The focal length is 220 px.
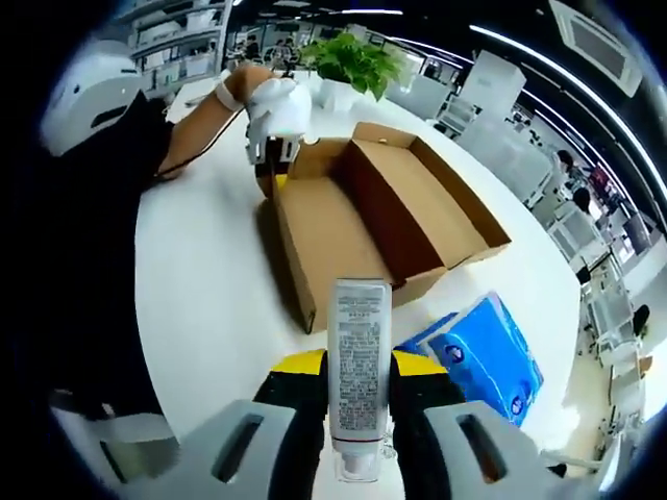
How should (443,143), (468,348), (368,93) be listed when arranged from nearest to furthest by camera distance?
(468,348) → (443,143) → (368,93)

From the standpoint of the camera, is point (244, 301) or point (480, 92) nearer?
point (244, 301)

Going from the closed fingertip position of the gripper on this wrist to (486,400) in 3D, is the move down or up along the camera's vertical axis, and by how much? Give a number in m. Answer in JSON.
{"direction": "down", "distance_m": 0.065}

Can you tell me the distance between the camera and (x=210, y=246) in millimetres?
271

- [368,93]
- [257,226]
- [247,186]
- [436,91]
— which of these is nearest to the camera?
[257,226]

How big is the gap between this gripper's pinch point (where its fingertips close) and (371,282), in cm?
5.0

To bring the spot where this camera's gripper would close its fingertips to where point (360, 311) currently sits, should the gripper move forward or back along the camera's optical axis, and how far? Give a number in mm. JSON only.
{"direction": "back", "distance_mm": 31}

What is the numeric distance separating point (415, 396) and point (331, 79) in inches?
33.10

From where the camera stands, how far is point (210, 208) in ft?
1.011

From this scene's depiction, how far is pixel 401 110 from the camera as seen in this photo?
3.193 feet

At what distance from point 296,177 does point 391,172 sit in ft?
0.586

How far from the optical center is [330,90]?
62.0 centimetres

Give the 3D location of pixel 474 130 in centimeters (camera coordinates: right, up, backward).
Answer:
(62.8, 62.6, -85.1)

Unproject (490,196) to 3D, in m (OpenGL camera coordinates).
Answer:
(0.474, 0.197, -0.619)

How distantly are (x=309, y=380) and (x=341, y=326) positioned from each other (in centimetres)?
2.9

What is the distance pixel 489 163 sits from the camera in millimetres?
854

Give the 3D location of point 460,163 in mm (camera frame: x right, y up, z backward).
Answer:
(418, 349, -713)

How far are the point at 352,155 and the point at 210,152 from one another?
33.9 cm

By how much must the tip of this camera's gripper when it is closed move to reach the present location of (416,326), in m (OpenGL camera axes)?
(0.080, -0.044, -0.155)

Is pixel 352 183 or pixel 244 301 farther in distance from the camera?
pixel 352 183

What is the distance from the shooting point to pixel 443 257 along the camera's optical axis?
0.254 m

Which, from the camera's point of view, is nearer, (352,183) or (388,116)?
(352,183)

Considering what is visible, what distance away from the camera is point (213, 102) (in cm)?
24.0

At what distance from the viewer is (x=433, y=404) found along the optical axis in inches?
2.37

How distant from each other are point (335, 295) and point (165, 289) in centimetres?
26.9

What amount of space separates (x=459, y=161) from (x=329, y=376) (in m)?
0.861

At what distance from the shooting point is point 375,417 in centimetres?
8.1
